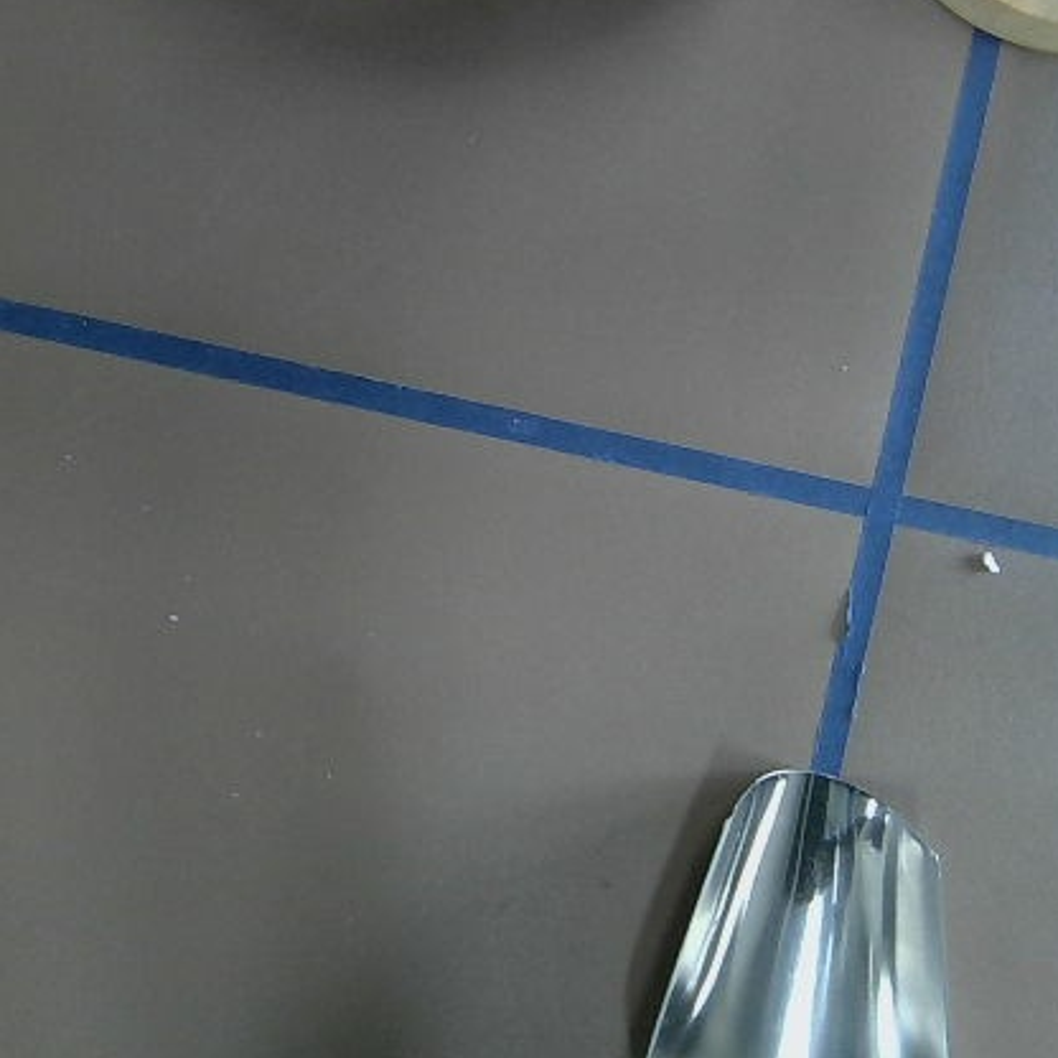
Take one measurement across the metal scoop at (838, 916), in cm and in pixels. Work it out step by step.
Actual size ≈ 8.0 cm
Edges: (693, 916), (939, 916)
Apparent size = 939 - 693 = 246 px
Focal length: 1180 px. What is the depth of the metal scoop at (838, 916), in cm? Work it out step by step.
Distance = focal length × actual size / apparent size = 1180 × 8.0 / 246 = 38.4 cm
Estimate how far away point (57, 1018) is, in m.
0.365
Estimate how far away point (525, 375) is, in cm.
37.5
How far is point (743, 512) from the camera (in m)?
0.381
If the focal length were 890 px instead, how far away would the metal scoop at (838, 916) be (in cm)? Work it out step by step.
Distance = focal length × actual size / apparent size = 890 × 8.0 / 246 = 28.9 cm
